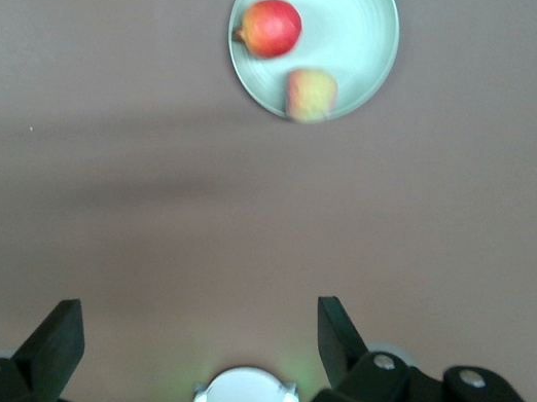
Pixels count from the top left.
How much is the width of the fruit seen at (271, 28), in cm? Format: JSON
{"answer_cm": 7.1}

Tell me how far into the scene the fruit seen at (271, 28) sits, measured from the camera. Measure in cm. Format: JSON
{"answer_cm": 47.9}

